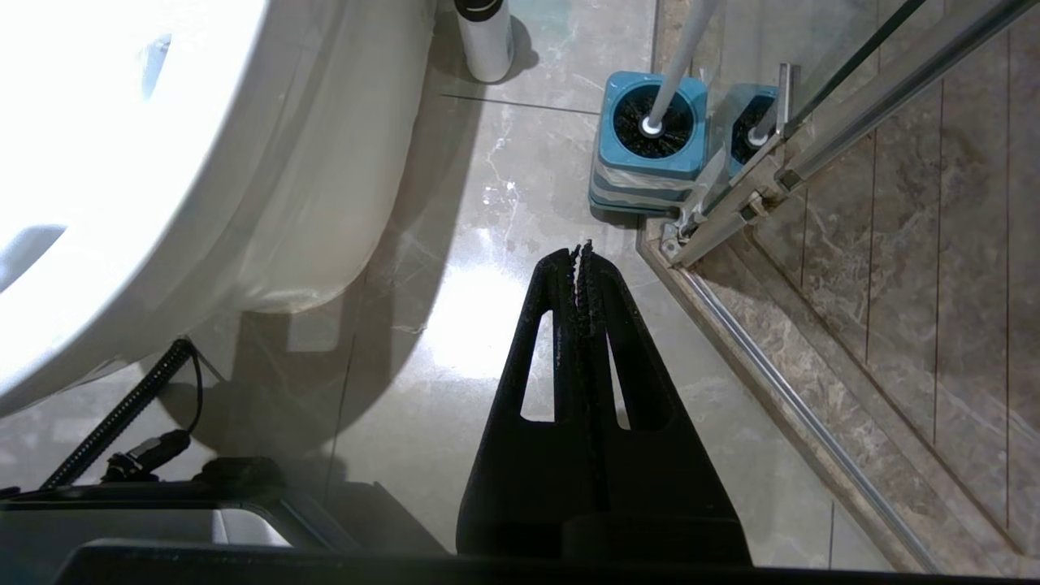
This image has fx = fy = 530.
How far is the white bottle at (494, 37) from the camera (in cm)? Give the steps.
Real size: about 6.1 cm
Opposite edges: (463, 44), (512, 33)
Apparent size = sqrt((512 - 463)^2 + (44 - 33)^2) = 50 px
Distance from the camera = focal length * real size / apparent size = 530 * 6.1 / 50 = 64.7 cm
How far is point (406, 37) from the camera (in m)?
0.624
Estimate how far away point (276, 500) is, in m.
0.421
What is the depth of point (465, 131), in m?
0.690
